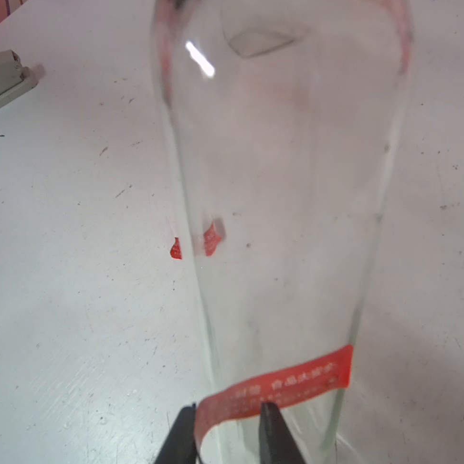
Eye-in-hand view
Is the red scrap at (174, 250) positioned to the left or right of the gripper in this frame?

left

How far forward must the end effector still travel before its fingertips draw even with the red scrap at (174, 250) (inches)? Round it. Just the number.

7

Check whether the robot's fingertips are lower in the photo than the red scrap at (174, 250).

yes

